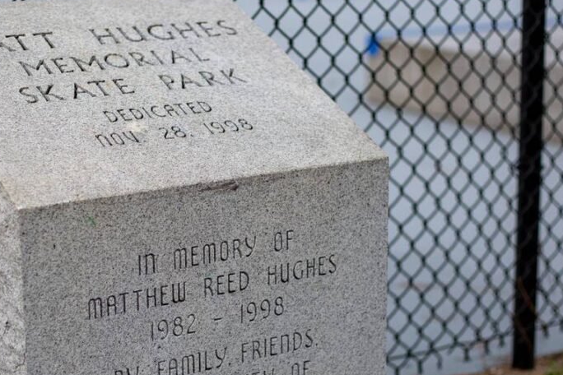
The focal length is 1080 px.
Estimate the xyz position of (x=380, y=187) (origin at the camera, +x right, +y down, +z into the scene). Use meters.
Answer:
(0.25, 0.00, 2.71)

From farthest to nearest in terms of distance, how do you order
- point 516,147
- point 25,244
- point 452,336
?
1. point 516,147
2. point 452,336
3. point 25,244

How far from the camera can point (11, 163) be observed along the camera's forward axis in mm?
2302

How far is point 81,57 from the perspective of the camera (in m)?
2.72

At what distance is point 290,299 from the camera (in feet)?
8.68

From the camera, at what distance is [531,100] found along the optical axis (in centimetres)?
407

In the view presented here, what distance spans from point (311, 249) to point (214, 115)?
0.41 m

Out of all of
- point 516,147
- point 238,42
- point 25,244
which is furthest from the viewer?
point 516,147

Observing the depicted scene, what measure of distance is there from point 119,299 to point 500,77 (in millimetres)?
5577

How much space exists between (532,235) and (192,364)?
200 cm

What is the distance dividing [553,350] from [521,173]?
893 millimetres

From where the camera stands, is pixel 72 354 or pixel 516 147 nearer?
pixel 72 354

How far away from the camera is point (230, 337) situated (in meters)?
2.57

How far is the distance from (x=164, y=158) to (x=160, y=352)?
0.45 meters

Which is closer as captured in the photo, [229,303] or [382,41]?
[229,303]

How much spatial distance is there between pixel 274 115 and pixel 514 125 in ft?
17.1

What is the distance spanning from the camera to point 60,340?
7.64ft

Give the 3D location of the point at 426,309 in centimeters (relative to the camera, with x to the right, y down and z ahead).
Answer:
(67, 57, 502)

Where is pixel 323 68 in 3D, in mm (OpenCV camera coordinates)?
(370, -1060, 9691)

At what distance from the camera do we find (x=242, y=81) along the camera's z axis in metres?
2.83

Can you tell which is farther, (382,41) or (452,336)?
(382,41)

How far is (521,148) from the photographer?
4120mm

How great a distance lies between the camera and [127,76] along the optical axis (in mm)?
2707
